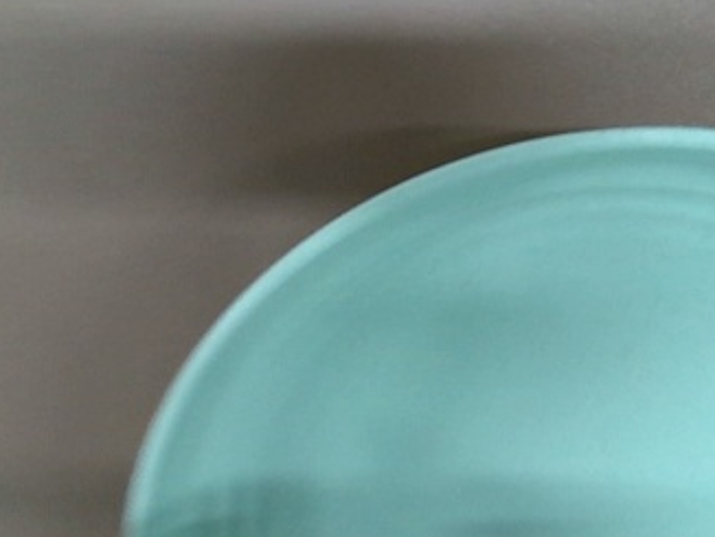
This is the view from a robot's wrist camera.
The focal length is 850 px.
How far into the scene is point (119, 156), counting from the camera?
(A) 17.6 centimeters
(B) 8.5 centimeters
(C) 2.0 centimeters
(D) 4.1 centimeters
(A)
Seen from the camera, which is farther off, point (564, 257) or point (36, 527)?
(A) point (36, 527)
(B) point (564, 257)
(A)
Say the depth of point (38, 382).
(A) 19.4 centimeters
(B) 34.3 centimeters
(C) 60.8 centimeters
(A)
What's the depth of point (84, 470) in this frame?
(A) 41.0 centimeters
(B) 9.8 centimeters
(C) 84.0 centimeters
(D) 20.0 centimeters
(D)
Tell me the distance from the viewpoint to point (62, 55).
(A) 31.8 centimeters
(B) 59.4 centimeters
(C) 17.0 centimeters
(C)
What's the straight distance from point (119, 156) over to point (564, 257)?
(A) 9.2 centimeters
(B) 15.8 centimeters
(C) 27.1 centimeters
(A)
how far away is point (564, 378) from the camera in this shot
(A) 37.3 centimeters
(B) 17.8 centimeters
(B)
